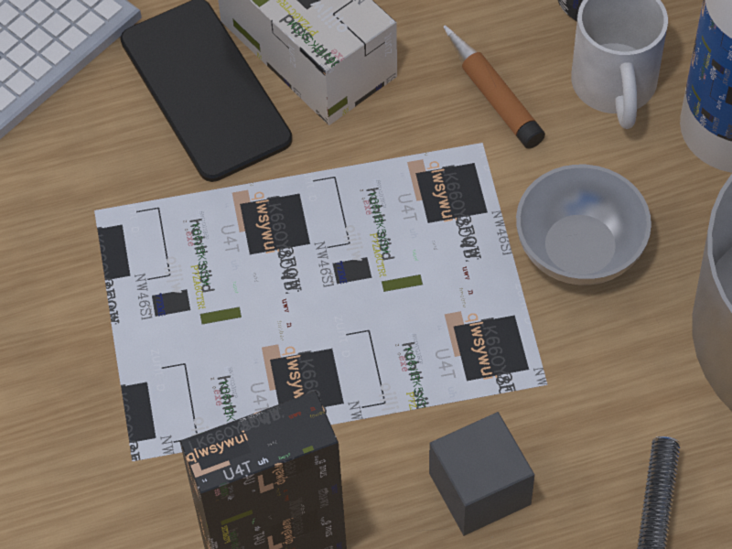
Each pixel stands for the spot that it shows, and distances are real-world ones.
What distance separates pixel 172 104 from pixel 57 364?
0.23 metres

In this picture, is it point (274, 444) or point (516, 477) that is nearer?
point (274, 444)

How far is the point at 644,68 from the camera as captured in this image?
1517 millimetres

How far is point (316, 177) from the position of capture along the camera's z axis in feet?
5.04

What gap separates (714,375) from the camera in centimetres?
142.7

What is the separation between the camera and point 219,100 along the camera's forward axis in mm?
1565

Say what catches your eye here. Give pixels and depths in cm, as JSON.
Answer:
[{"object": "phone", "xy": [206, 90], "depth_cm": 157.0}, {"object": "bolt", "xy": [659, 493], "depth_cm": 137.4}]

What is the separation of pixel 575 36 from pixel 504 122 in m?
0.10

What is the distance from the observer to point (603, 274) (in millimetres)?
1448

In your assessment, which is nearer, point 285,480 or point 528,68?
point 285,480

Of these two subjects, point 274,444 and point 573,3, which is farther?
point 573,3

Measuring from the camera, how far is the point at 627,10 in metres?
1.55

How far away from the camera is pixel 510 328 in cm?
147.0

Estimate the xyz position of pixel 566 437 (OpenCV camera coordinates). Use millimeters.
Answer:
(140, 114, 1425)

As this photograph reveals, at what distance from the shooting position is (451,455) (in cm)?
136.3

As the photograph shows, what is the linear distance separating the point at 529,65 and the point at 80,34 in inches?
13.75

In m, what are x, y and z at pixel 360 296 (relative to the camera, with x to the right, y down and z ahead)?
(-0.004, 0.016, 1.486)

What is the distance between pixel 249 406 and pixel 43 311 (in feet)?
0.56
